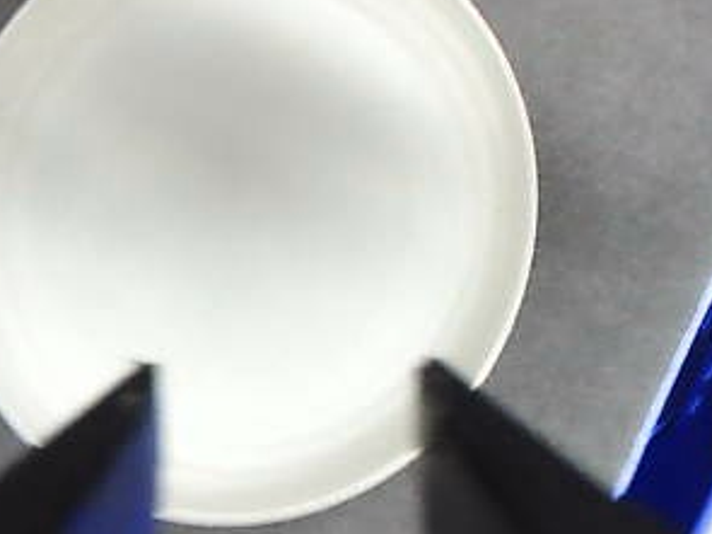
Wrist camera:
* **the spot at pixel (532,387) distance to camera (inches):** 13.8
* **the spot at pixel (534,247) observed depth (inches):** 13.1
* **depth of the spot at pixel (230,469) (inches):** 13.9
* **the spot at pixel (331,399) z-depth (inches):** 13.8
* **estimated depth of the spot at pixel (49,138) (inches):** 14.7
